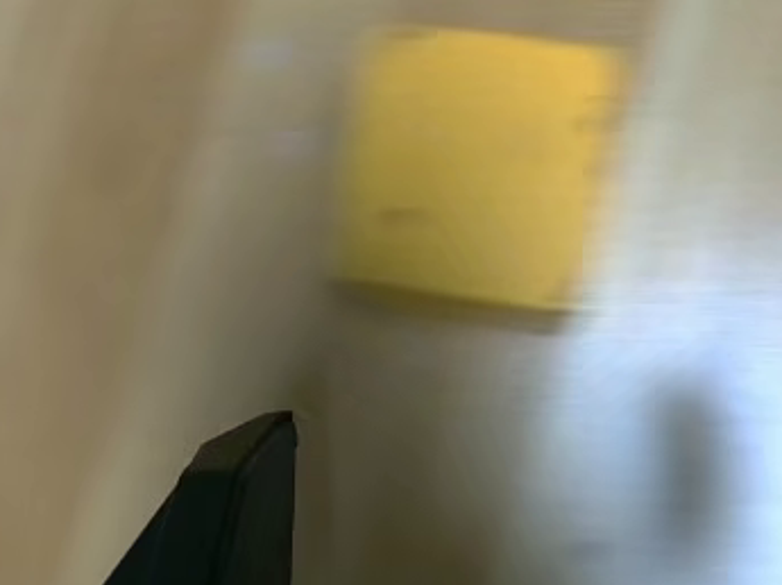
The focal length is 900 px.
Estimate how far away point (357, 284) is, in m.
0.17
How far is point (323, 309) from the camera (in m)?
0.17
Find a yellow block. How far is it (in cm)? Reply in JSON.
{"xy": [479, 130], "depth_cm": 16.2}
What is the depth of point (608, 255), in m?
0.17
